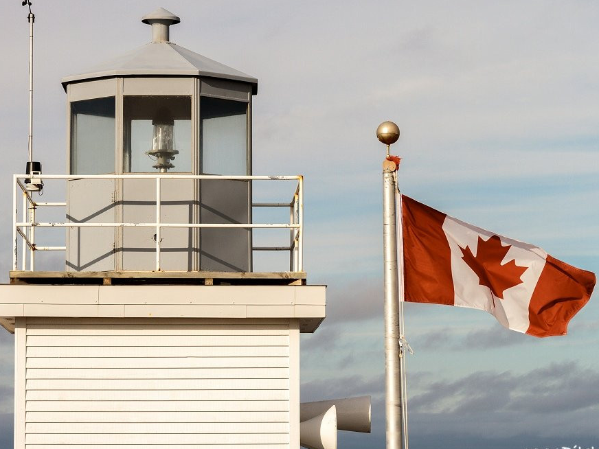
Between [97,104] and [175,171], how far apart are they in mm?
1644

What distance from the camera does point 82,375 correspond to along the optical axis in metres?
16.1

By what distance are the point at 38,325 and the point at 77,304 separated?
2.21ft

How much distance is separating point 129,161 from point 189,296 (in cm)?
263

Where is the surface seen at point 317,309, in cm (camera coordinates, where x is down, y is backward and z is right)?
(118, -1599, 25)

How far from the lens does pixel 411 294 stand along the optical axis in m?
15.1

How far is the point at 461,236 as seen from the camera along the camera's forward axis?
608 inches

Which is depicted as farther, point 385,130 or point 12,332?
point 12,332

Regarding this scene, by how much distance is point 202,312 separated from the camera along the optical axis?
16065 millimetres

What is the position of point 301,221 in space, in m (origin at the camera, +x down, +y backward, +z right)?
(-0.04, -16.36, 0.02)

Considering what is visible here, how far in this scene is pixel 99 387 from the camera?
16036 millimetres

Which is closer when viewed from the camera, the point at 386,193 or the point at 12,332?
the point at 386,193

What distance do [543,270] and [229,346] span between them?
450 centimetres

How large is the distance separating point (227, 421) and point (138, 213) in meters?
3.45

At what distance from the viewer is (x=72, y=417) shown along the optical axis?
16.0 meters

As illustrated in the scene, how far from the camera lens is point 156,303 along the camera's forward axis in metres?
16.1

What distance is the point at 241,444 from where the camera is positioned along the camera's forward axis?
52.4 feet

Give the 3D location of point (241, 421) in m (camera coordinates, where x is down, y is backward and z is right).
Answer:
(2.75, -16.04, -0.81)

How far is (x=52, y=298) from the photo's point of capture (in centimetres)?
1595

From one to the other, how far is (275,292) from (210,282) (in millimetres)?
927
